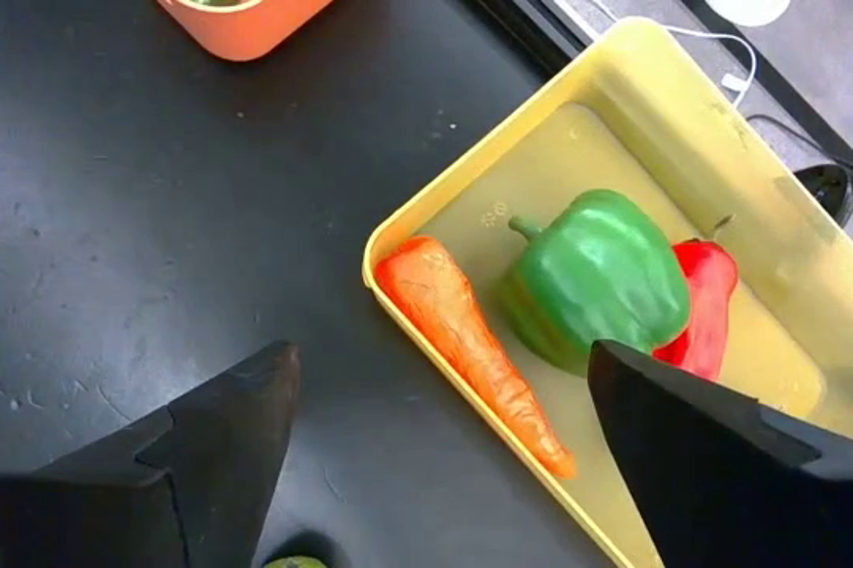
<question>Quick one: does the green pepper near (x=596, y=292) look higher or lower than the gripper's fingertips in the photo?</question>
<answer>higher</answer>
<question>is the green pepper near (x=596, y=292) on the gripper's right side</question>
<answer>yep</answer>
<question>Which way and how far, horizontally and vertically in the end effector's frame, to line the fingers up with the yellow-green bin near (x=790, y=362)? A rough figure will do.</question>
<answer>right by 8 inches, then down by 4 inches</answer>
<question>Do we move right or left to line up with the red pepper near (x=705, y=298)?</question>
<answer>right</answer>
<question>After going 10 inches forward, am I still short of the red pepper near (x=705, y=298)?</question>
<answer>nope</answer>
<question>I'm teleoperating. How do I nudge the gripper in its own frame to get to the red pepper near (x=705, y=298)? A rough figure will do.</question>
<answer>right by 6 inches, then down by 2 inches, then forward by 6 inches</answer>
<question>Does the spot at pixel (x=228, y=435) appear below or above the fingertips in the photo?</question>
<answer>below</answer>
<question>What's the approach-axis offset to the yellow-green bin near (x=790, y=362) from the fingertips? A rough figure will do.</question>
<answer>around 7 inches</answer>
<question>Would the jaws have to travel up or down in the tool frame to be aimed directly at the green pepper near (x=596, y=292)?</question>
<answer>down</answer>
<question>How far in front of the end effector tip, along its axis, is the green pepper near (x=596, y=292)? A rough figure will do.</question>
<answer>around 4 inches</answer>
